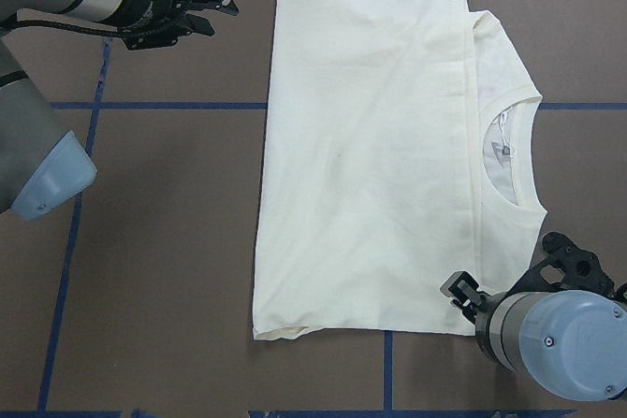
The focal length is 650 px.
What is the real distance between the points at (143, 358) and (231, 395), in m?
0.12
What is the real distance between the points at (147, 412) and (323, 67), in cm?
48.6
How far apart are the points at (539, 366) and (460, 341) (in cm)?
32.4
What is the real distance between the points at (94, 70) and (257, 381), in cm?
48.9
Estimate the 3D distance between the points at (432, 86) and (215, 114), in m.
0.30
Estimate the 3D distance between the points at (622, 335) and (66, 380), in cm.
63.9
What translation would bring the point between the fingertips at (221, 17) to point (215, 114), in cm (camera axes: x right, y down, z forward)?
-4.4, 10.0, 12.8
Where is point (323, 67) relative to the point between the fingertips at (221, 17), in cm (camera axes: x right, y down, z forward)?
10.2, 3.4, 13.8
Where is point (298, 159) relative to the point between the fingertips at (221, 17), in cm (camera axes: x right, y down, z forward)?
7.5, 16.3, 9.0
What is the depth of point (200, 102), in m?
0.90
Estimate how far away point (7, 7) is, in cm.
51.0
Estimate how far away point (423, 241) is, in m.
0.82
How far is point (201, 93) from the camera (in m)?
0.90
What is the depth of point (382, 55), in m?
0.90
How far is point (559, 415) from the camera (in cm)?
76.1
